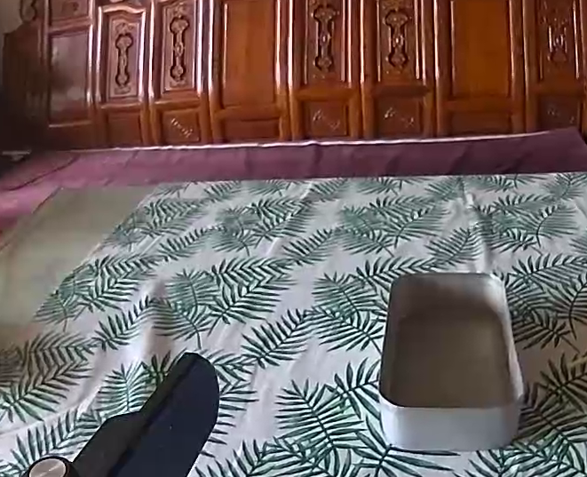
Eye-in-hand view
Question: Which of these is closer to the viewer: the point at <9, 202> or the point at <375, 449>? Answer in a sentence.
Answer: Between the point at <9, 202> and the point at <375, 449>, the one that comes first in depth is the point at <375, 449>.

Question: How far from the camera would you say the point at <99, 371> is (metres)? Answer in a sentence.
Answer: The range from the camera to the point at <99, 371> is 0.59 m.

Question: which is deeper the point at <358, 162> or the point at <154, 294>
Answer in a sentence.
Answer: Looking at the point at <358, 162> and the point at <154, 294>, the one further back is the point at <358, 162>.

